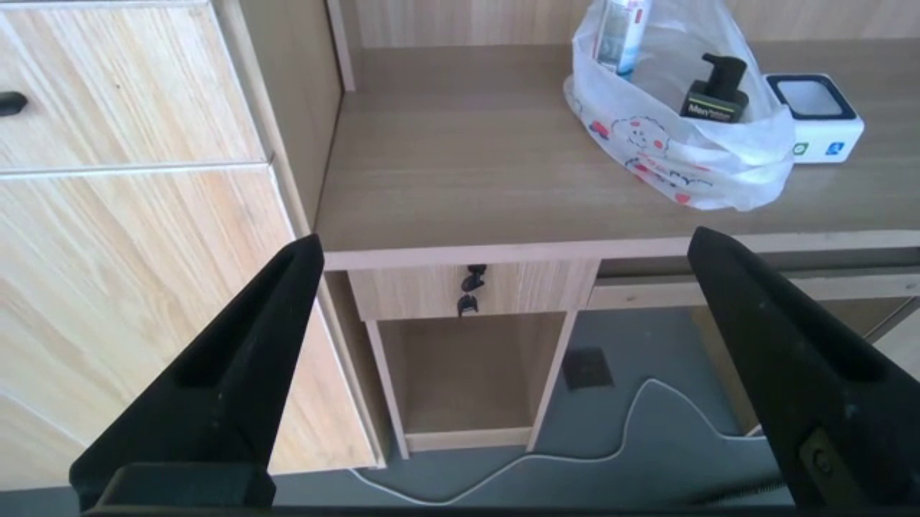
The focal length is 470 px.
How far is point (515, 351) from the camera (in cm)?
103.5
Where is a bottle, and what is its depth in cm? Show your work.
Location: (618, 50)
Edges: (598, 30), (640, 40)
Span in pixels = sqrt((640 - 598)**2 + (40 - 30)**2) = 43 px
True span ~ 5.1 cm
Depth = focal length * true span / span in pixels = 470 * 5.1 / 43 = 55.7 cm
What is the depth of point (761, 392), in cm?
9.9
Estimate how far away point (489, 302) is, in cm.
57.2
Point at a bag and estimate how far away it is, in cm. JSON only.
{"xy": [713, 164], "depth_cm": 47.7}
